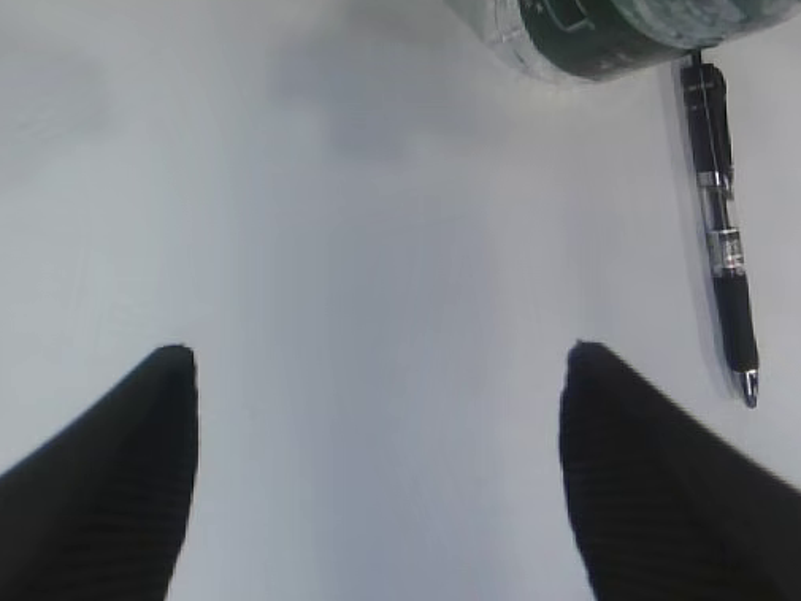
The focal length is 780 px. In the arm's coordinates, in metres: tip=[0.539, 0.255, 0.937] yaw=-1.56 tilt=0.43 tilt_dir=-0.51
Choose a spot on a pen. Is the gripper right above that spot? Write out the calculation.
Pen: pixel (703, 81)
Where the gripper would land: (273, 283)
Offset right in the picture ≈ 0.167 m
Offset up in the picture ≈ 0.078 m
Picture right, in the arm's axes = (cos(yaw), sin(yaw)) = (cos(-1.56), sin(-1.56)) = (0.011, -1.000)
Picture up, in the arm's axes = (-sin(yaw), cos(yaw)) = (1.000, 0.011)
Move = offset right * picture right + offset up * picture up = 0.167 * (0.011, -1.000) + 0.078 * (1.000, 0.011) = (0.080, -0.166) m
New position = tip + move = (0.539, 0.255) + (0.080, -0.166) = (0.619, 0.089) m
Distance to move = sqrt(0.080^2 + (-0.166)^2) = 0.184 m
Lined up (within 0.02 m)? 0.184 >= 0.02, so no
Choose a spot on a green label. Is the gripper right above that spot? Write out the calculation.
Green label: pixel (573, 21)
Where the gripper would land: (273, 283)
Offset right in the picture ≈ 0.086 m
Offset up in the picture ≈ 0.087 m
Picture right, in the arm's axes = (cos(yaw), sin(yaw)) = (cos(-1.56), sin(-1.56)) = (0.011, -1.000)
Picture up, in the arm's axes = (-sin(yaw), cos(yaw)) = (1.000, 0.011)
Move = offset right * picture right + offset up * picture up = 0.086 * (0.011, -1.000) + 0.087 * (1.000, 0.011) = (0.088, -0.085) m
New position = tip + move = (0.539, 0.255) + (0.088, -0.085) = (0.627, 0.170) m
Distance to move = sqrt(0.088^2 + (-0.085)^2) = 0.122 m
Lined up (within 0.02 m)? 0.122 >= 0.02, so no
